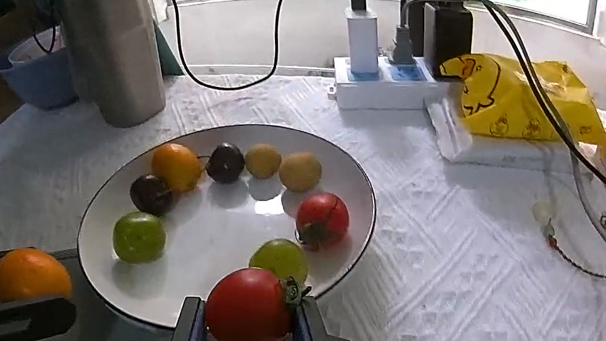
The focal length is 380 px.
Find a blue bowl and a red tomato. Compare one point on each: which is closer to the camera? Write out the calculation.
Blue bowl: at (42, 81), depth ≈ 39.2 cm
Red tomato: at (323, 214), depth ≈ 19.8 cm
Depths: 19.8 < 39.2
Answer: red tomato
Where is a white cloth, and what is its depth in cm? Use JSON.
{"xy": [457, 301], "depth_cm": 17.8}
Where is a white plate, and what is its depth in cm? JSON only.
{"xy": [217, 225], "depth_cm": 24.2}
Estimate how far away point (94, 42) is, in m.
0.308
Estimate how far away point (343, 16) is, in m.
1.599
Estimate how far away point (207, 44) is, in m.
1.917
